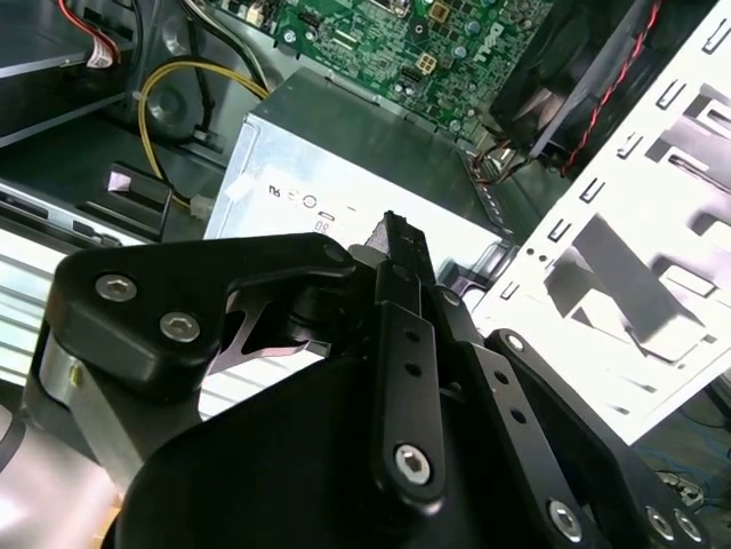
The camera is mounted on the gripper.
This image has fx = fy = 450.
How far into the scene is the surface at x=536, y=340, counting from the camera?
By my estimate, the surface at x=536, y=340 is 45.6 centimetres from the camera.
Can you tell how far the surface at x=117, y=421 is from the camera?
The estimated depth of the surface at x=117, y=421 from the camera is 6.9 centimetres.
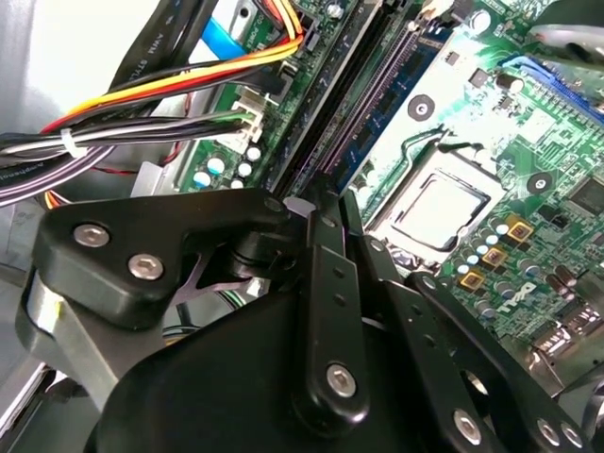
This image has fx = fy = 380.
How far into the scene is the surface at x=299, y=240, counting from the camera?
By my estimate, the surface at x=299, y=240 is 11.8 centimetres from the camera.
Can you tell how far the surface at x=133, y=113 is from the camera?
The estimated depth of the surface at x=133, y=113 from the camera is 11.8 centimetres.
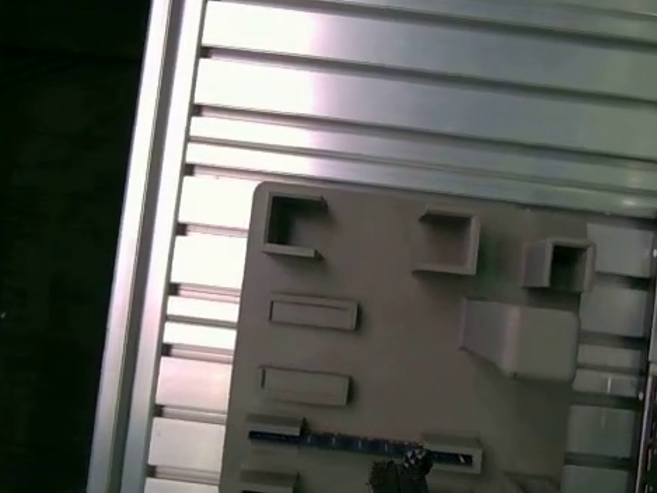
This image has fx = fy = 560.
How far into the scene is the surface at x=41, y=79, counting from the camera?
By my estimate, the surface at x=41, y=79 is 121.9 centimetres from the camera.
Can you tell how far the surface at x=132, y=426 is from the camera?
The estimated depth of the surface at x=132, y=426 from the camera is 36.5 centimetres.
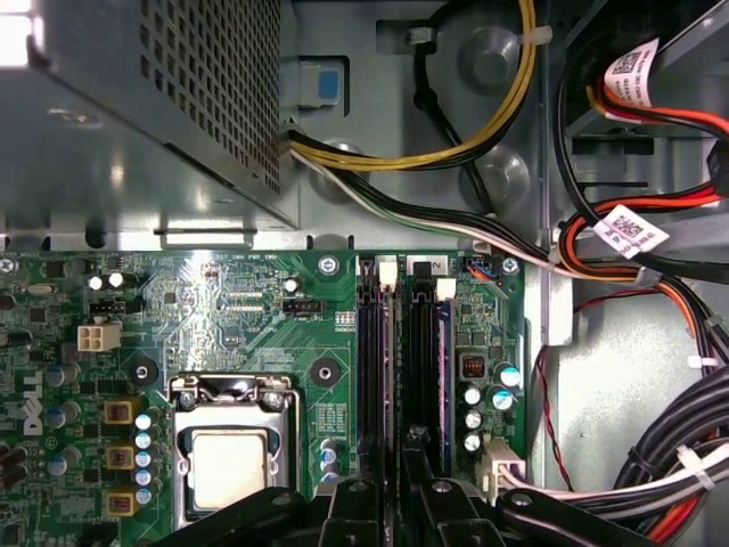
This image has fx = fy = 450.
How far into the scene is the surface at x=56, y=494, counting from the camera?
By my estimate, the surface at x=56, y=494 is 18.4 centimetres from the camera.
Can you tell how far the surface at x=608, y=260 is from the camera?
The estimated depth of the surface at x=608, y=260 from the camera is 16.2 centimetres.
